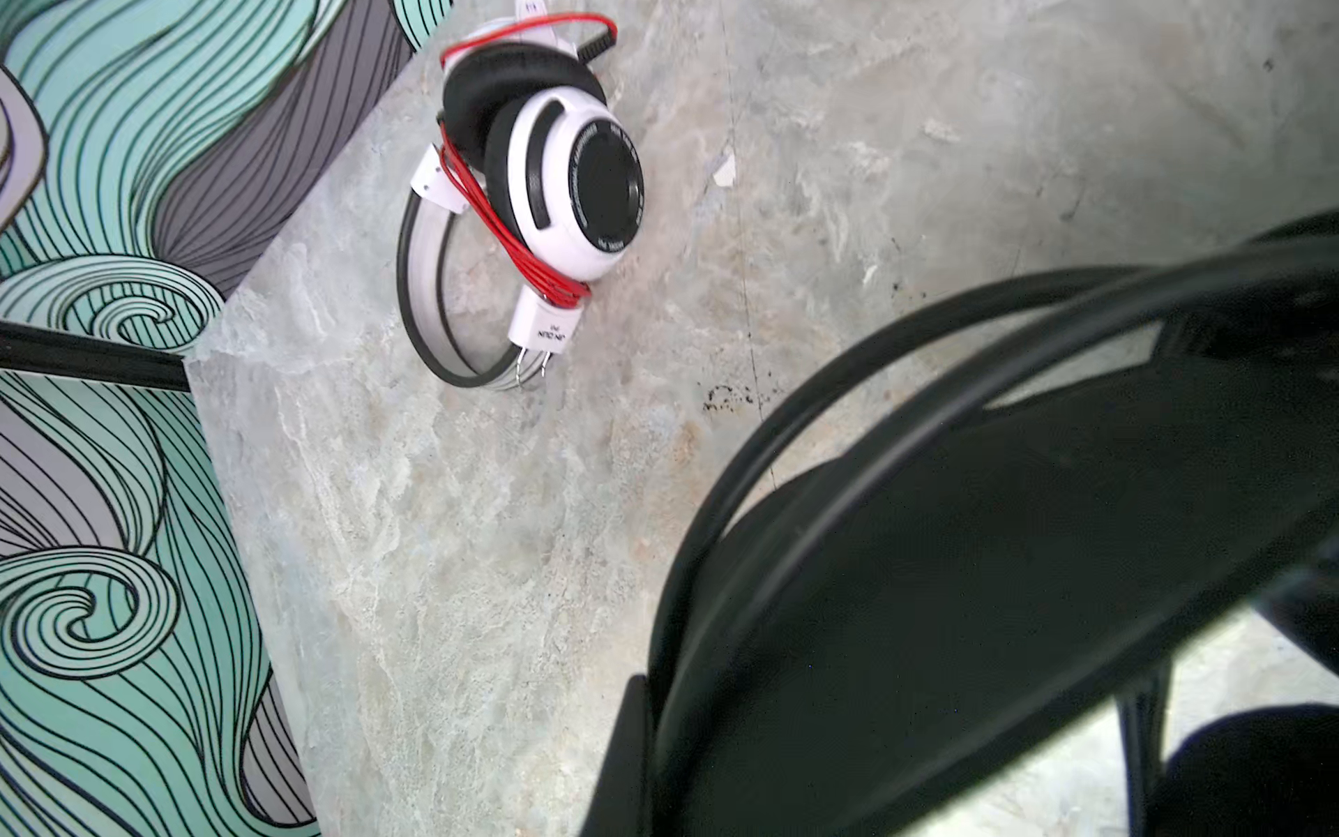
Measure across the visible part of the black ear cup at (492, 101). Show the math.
Real span ≈ 8.8 cm
Edges: (445, 128), (574, 57)
Apparent span = sqrt((574 - 445)^2 + (128 - 57)^2) = 147 px
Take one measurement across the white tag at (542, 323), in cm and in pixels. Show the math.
Real span ≈ 3.9 cm
Edges: (515, 311), (570, 336)
Apparent span = sqrt((570 - 515)^2 + (336 - 311)^2) = 60 px
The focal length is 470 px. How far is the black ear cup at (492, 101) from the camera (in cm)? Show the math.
Distance = focal length * real span / apparent span = 470 * 8.8 / 147 = 28.1 cm
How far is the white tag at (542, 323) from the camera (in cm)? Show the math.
Distance = focal length * real span / apparent span = 470 * 3.9 / 60 = 30.6 cm
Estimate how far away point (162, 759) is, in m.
0.39
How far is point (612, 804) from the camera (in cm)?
6.3
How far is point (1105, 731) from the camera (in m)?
0.21
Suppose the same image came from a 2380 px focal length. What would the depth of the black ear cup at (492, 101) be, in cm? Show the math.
Distance = focal length * real span / apparent span = 2380 * 8.8 / 147 = 142.5 cm
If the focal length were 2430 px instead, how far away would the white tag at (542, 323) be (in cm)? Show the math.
Distance = focal length * real span / apparent span = 2430 * 3.9 / 60 = 157.9 cm
